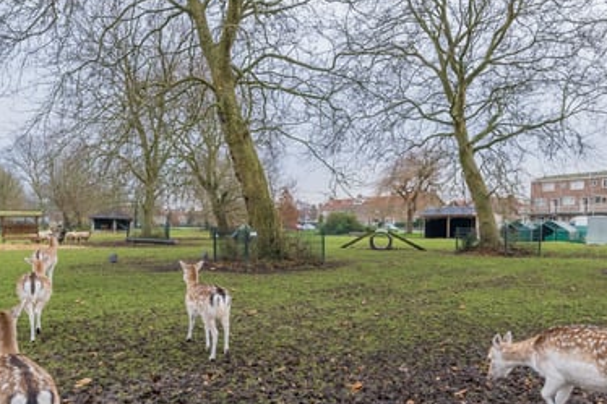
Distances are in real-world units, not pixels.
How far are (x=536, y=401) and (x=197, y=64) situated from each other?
15.8 metres

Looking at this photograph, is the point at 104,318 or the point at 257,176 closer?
the point at 104,318

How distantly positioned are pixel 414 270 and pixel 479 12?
14.0 meters

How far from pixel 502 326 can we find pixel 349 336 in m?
2.94

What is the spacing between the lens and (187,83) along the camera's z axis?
16485 mm

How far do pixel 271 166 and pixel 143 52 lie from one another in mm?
14436

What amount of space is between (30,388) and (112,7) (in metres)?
13.8

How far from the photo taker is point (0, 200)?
6296 cm

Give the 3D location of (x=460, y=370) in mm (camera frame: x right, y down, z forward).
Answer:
(2048, 2227, 6165)

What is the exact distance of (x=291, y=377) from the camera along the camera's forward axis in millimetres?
5848

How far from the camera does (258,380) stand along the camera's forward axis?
18.7 feet

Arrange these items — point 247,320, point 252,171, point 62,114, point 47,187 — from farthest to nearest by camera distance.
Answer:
point 47,187
point 252,171
point 62,114
point 247,320

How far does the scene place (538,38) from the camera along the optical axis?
2284 cm

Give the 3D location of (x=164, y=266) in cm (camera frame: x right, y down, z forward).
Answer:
(-558, 267, 1921)

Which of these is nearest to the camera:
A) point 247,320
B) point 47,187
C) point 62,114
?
point 247,320

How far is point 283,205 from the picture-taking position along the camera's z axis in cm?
6473

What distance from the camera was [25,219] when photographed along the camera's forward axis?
54.3m

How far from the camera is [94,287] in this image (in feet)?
44.4

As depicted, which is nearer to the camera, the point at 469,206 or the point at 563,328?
the point at 563,328

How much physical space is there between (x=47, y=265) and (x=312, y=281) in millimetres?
7461

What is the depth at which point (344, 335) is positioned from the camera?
8079mm

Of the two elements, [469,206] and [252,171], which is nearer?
[252,171]

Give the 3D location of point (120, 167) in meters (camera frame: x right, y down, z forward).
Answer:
(-6.56, -1.13, 17.59)
